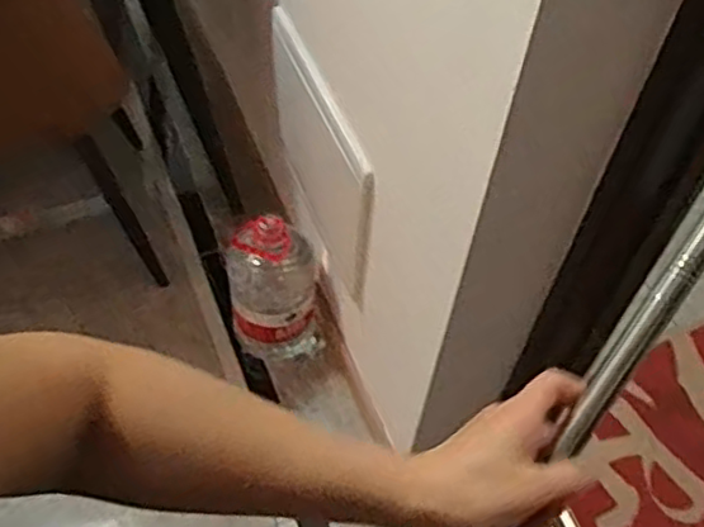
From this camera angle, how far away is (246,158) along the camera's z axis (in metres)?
1.989

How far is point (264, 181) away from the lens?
1.952 metres

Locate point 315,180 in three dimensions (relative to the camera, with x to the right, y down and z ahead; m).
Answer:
(-0.066, -0.149, 1.401)

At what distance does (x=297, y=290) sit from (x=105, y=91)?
0.500 meters

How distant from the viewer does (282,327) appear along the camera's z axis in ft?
4.673

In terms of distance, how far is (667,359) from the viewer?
161.2cm

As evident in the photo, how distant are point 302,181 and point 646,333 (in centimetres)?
102.5

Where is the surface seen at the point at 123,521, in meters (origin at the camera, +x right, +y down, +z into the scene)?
(-0.381, 0.432, 1.324)

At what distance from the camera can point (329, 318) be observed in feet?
4.889

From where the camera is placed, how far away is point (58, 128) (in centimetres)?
144.7

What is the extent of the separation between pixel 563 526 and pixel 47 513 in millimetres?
865

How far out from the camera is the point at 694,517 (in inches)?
54.55

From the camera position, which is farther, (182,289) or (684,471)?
(182,289)

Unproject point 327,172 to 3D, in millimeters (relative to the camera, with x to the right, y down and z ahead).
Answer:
(-43, -162, 1389)

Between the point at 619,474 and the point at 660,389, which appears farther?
the point at 660,389

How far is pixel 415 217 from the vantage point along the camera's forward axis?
1.456 meters

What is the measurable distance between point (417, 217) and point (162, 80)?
38.48 inches

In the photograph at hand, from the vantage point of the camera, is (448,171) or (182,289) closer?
(448,171)

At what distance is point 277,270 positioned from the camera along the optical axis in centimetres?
143.8

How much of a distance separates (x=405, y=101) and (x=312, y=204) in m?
0.256

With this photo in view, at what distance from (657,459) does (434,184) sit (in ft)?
2.166
